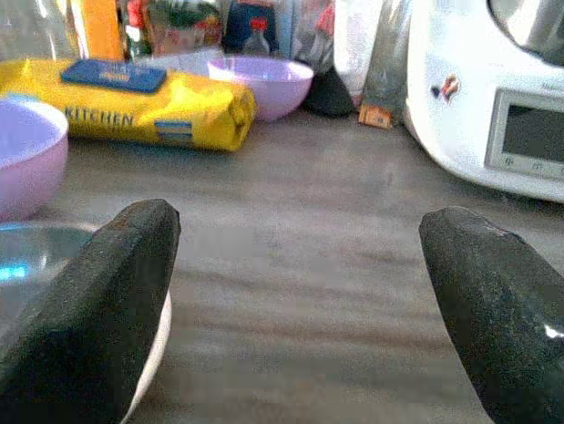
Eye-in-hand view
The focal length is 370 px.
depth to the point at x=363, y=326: 19.8 cm
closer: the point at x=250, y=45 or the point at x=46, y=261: The point at x=46, y=261
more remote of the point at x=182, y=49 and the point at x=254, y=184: The point at x=182, y=49
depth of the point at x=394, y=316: 20.6 cm
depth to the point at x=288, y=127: 44.9 cm
